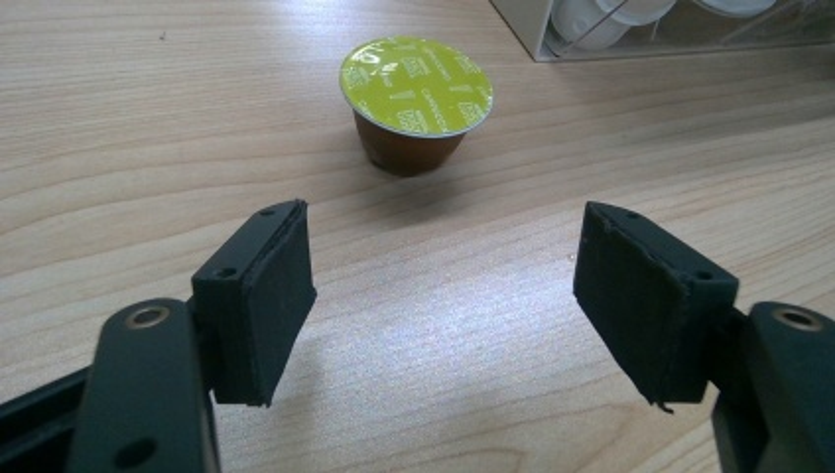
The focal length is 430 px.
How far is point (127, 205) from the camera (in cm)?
14.3
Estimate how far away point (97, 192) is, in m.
0.145
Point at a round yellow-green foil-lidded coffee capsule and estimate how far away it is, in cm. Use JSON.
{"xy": [416, 85], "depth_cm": 14.4}
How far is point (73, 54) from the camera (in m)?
0.179
